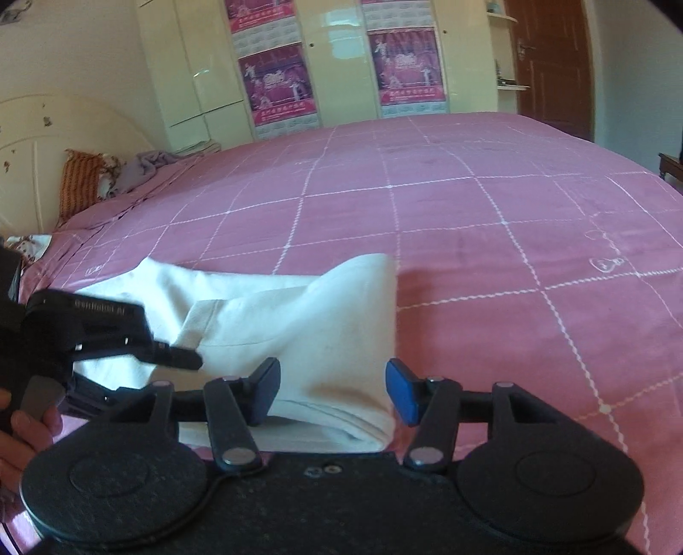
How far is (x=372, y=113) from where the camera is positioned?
5.451 feet

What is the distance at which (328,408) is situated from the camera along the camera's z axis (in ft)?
0.53

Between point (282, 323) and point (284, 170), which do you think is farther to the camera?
point (284, 170)

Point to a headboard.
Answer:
(51, 128)

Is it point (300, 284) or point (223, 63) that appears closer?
point (300, 284)

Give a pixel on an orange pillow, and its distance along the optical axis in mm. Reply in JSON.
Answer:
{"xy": [81, 179], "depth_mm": 936}

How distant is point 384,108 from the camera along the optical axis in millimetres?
1637

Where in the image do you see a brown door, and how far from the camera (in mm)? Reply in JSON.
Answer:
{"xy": [551, 64], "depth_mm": 1550}

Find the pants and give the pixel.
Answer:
[307,325]

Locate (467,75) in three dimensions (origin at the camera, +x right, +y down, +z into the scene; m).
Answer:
(0.781, -1.281, 1.447)

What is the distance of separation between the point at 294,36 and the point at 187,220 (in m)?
1.51

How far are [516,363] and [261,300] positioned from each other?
0.25 m

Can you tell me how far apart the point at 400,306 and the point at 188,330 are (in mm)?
222

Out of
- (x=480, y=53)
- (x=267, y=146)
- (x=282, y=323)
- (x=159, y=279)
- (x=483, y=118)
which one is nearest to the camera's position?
(x=282, y=323)

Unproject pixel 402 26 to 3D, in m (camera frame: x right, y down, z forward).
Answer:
(0.378, -1.491, 1.300)

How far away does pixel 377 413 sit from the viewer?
163mm

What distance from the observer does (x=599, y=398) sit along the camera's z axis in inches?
6.56

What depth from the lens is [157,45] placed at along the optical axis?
133.0 centimetres

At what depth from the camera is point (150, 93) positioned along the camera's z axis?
1507 mm

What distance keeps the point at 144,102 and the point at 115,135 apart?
16.97 inches

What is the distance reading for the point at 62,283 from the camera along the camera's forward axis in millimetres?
576

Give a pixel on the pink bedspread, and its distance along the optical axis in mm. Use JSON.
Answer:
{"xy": [470, 222], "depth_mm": 401}
